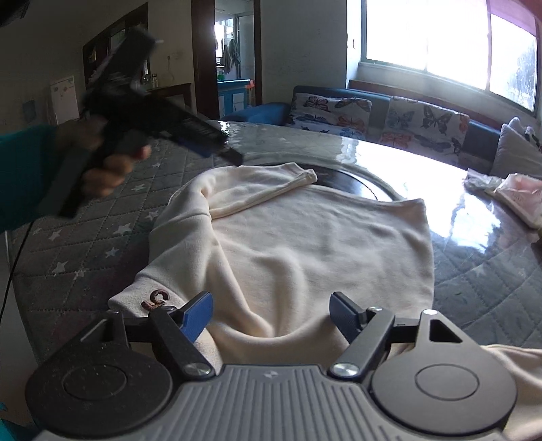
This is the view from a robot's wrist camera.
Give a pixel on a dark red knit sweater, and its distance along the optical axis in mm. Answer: I'd need a view that shows the dark red knit sweater, and this one doesn't.
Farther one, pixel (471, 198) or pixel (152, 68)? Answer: Pixel (152, 68) is the farther one.
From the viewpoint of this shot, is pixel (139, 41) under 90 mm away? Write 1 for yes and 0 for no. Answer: 0
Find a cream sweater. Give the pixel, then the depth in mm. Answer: (304, 244), 249 mm
